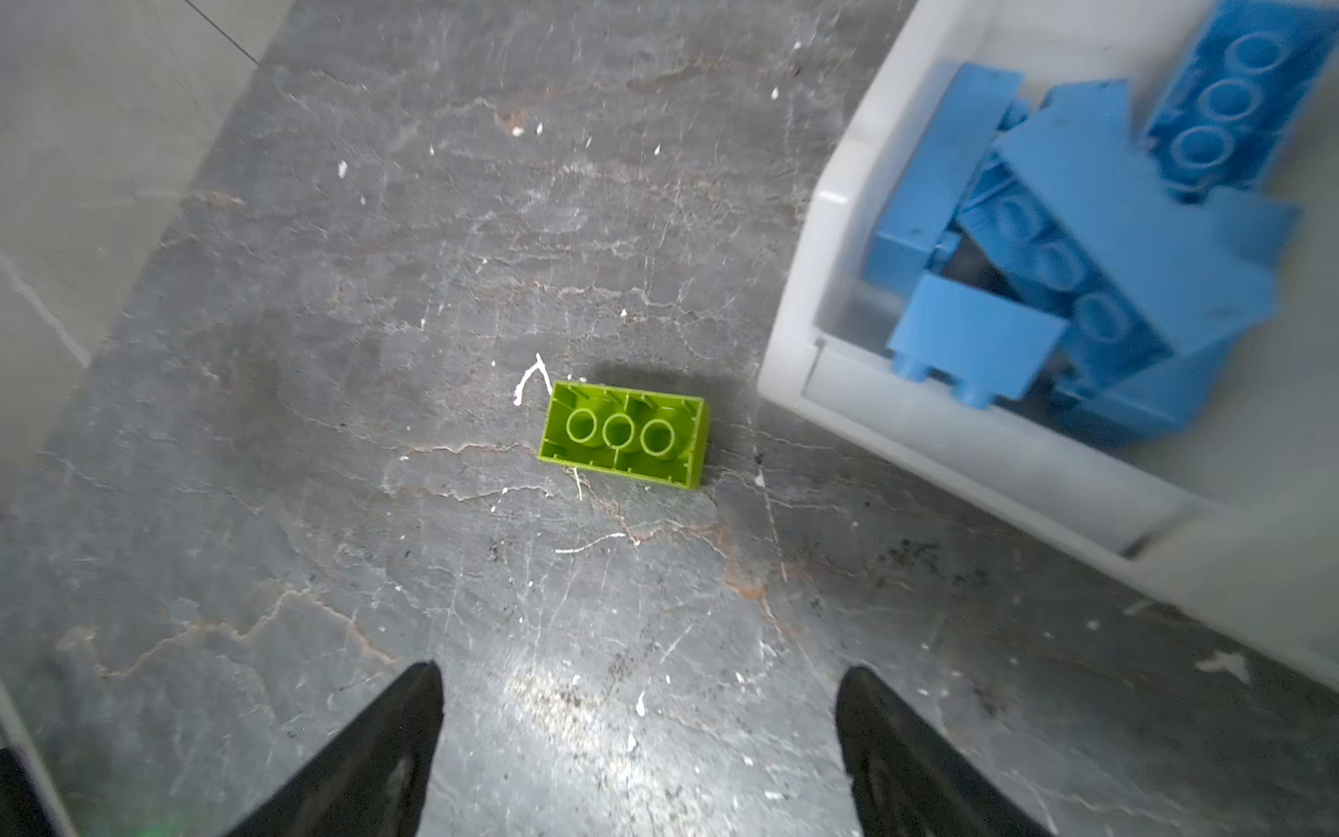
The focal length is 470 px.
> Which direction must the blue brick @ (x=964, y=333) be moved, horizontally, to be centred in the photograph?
Left
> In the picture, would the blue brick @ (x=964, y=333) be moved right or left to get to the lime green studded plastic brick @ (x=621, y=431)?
Left
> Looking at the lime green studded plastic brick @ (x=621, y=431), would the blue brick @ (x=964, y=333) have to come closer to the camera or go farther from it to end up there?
Farther
